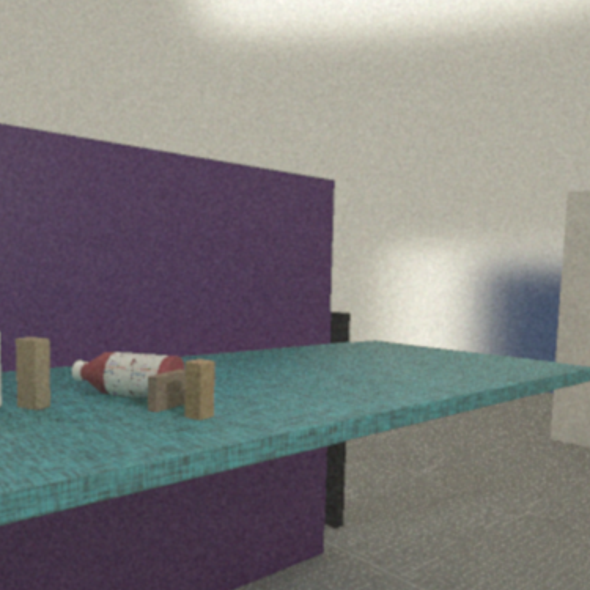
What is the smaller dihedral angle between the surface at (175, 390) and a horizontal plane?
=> 90°
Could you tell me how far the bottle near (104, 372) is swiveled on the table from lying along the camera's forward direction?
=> 75°
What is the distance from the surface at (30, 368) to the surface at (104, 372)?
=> 10.9 cm
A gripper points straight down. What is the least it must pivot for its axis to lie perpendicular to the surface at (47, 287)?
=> 90°
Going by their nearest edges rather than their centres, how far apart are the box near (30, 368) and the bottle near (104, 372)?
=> 7.4 cm
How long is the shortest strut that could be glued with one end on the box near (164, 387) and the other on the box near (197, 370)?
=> 4.8 cm
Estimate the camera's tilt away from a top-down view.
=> 88°
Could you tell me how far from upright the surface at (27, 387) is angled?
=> 0°
